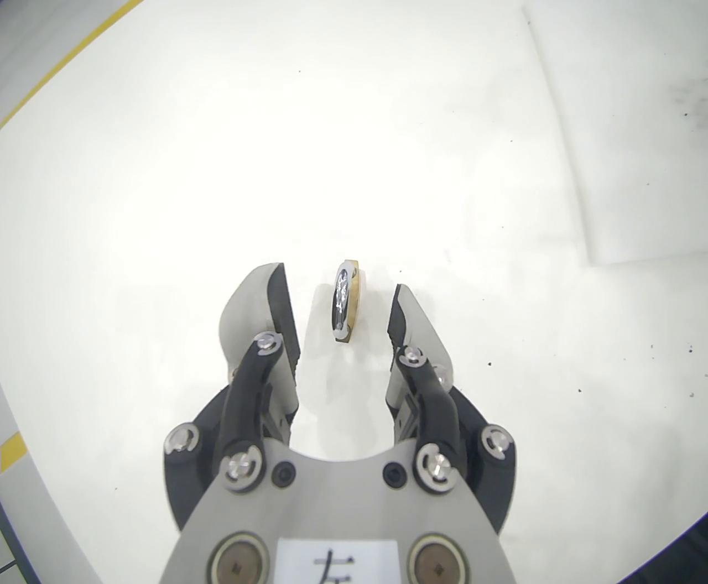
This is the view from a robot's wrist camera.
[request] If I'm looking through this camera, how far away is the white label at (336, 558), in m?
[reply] 0.047 m.
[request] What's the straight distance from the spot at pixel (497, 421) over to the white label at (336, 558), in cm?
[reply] 15.9 cm.
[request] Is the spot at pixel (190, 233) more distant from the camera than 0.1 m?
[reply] Yes.
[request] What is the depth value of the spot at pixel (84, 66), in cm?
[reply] 22.2 cm.
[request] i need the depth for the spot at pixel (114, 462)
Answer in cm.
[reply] 20.3 cm.
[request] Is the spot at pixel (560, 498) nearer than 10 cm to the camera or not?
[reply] No.
